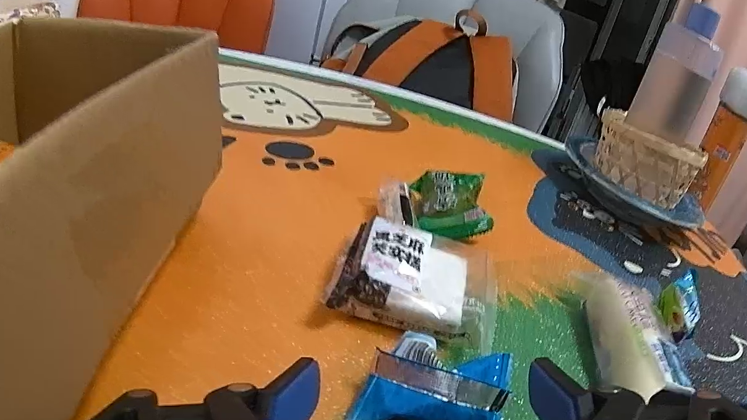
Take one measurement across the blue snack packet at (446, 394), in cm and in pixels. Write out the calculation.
Actual size ≈ 5.0 cm
Opposite edges: (369, 375), (501, 408)
Size in the image = √((501 − 369)² + (408 − 375)²) = 136 px
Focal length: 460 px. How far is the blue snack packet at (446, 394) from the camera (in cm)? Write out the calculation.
Distance from the camera = focal length × actual size / size in the image = 460 × 5.0 / 136 = 16.9 cm
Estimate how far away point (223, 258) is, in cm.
21.9
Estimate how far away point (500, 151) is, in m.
0.444
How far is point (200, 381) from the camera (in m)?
0.160
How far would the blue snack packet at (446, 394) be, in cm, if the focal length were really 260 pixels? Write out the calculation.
Distance from the camera = focal length × actual size / size in the image = 260 × 5.0 / 136 = 9.6 cm
